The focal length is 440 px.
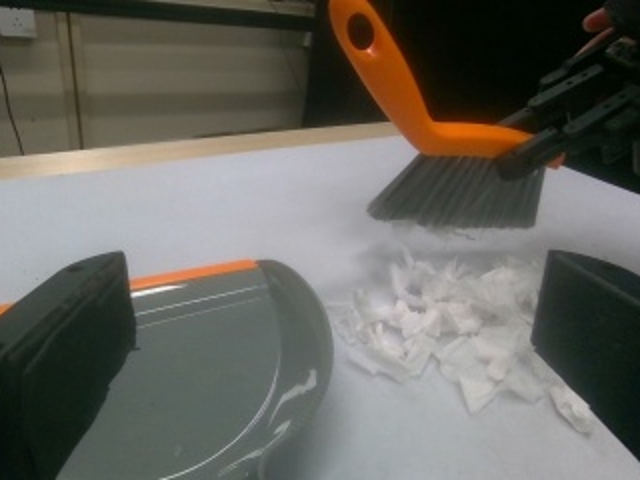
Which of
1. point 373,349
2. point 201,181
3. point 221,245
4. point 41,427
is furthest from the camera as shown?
point 201,181

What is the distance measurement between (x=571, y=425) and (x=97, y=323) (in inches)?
9.41

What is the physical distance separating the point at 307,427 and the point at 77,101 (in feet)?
4.618

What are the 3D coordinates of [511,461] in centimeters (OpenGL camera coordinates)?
(8.6, -10.1, -20.2)

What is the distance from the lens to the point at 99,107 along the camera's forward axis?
1.336 m

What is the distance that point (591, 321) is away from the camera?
3.17 inches

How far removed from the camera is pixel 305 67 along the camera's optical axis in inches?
70.14

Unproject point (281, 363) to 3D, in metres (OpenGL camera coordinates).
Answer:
(-0.021, -0.064, -0.224)

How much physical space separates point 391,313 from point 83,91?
4.471 feet

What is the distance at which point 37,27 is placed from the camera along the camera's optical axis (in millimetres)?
1123

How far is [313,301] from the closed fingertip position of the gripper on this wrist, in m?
0.123

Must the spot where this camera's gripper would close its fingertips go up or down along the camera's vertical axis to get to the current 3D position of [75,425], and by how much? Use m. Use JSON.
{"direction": "down", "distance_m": 0.023}

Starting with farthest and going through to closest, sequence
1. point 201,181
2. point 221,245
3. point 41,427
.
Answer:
point 201,181 → point 221,245 → point 41,427

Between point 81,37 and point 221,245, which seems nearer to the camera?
point 221,245

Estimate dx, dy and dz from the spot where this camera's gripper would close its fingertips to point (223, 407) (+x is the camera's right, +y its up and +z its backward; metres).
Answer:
(-0.046, -0.069, -0.081)

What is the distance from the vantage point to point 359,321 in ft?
0.871

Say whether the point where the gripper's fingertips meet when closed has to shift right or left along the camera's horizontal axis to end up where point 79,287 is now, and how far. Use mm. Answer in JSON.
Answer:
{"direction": "left", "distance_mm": 44}

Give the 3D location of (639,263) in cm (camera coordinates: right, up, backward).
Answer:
(28.4, -2.1, -40.5)

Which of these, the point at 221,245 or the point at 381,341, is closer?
the point at 381,341

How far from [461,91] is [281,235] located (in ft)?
3.923

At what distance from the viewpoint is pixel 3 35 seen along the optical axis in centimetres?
107.5

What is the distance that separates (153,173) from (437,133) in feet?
0.813

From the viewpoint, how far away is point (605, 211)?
0.502 metres

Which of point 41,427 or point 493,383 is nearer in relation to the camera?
point 41,427

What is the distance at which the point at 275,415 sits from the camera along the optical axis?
0.198m

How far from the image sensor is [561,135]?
28.6 centimetres
